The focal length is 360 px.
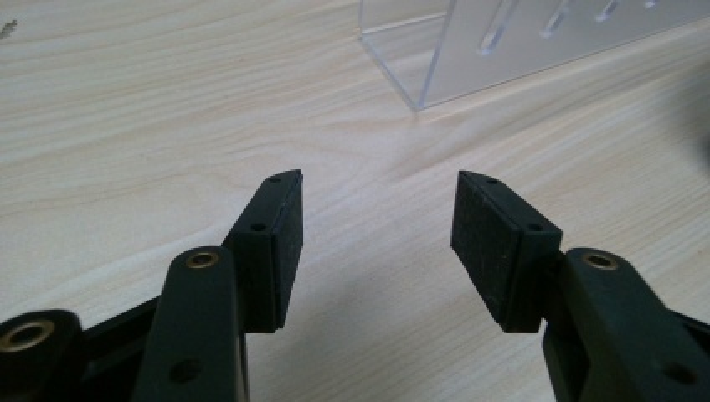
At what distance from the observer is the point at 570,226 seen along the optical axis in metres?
0.154

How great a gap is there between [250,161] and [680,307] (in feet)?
0.595

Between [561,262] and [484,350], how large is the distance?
0.063 metres

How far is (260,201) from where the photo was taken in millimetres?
88

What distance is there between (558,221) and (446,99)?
0.255ft

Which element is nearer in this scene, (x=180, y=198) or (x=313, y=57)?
(x=180, y=198)

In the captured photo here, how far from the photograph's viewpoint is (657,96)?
0.203m

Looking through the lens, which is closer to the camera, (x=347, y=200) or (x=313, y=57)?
(x=347, y=200)

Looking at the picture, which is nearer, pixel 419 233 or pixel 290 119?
pixel 419 233

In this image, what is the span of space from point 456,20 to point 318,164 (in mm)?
79

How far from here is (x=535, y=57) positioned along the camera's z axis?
188 millimetres

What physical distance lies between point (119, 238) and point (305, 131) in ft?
0.281

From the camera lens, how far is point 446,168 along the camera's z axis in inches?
6.43

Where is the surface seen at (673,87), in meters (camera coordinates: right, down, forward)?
(0.184, -0.065, 0.208)

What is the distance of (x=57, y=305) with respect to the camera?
4.70 inches

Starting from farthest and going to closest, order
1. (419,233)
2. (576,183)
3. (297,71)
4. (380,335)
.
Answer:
(297,71) > (576,183) > (419,233) > (380,335)

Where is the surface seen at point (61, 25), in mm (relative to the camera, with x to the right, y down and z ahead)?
(-153, -92, 188)

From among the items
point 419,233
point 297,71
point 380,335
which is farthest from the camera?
point 297,71

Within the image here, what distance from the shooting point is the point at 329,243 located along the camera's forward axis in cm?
14.0

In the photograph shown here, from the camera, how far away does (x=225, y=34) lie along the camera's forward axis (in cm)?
19.6

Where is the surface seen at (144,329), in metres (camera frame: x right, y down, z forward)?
(-0.039, 0.024, 0.067)

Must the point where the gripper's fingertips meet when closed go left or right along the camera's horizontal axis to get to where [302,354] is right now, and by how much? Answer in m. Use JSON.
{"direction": "left", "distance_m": 0.027}

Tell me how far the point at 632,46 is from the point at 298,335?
26.1cm

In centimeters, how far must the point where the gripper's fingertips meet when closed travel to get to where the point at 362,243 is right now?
3.3

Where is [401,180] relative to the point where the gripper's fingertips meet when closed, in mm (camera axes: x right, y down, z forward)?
(10, -11, 46)

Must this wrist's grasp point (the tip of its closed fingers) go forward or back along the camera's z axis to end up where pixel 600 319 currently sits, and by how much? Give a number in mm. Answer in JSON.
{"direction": "back", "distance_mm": 54}

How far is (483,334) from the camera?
12.8cm
